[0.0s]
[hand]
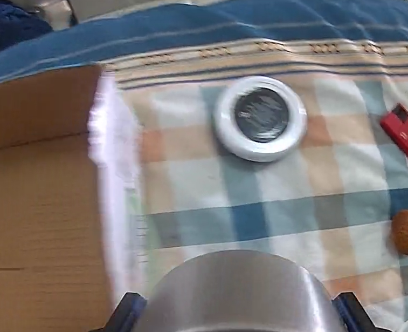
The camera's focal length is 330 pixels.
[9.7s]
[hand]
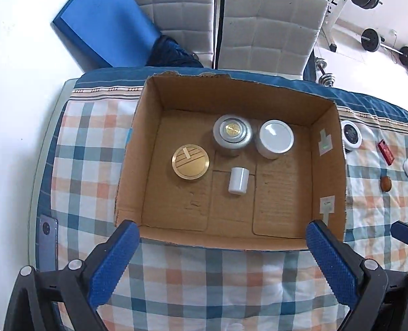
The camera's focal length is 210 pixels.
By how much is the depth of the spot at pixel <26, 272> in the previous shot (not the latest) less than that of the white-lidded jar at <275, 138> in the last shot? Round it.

8 centimeters.

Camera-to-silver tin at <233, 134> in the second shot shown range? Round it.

33 centimeters.

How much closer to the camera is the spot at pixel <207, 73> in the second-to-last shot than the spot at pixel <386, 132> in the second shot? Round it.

9 centimeters.

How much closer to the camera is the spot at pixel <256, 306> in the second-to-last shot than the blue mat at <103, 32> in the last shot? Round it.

42 centimeters.

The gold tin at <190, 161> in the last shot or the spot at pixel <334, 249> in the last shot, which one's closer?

The spot at pixel <334, 249> in the last shot.

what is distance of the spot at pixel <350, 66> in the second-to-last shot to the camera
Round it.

29 centimeters.

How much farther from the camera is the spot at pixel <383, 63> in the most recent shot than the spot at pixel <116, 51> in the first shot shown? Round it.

109 centimeters.

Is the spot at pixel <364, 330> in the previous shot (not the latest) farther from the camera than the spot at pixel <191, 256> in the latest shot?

No.

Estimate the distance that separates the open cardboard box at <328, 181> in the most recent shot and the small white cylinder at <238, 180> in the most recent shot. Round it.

16 centimeters.

